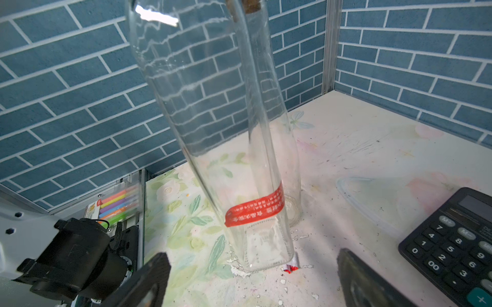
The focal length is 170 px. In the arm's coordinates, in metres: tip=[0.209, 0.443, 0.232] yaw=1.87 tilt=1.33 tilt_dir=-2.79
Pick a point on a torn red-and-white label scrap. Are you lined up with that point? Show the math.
Torn red-and-white label scrap: at (291, 267)
Where the gripper would land if lowered vertically: below the image
Error right in the image ≈ 0.024 m
Error up in the image ≈ 0.068 m
Image right, in the arm's axes = (cos(yaw), sin(yaw)) = (cos(1.87), sin(1.87)) = (-0.295, 0.956)
Image up, in the arm's axes = (-sin(yaw), cos(yaw)) = (-0.956, -0.295)
Move = error right * image right + error up * image up = 0.024 * (-0.295, 0.956) + 0.068 * (-0.956, -0.295) = (-0.072, 0.003) m
Goal = tip + move = (0.209, 0.443) + (-0.072, 0.003) = (0.137, 0.446) m
Length of the move = sqrt((-0.072)^2 + 0.003^2) = 0.072 m
Lined up (within 0.02 m)? 0.072 >= 0.02, so no
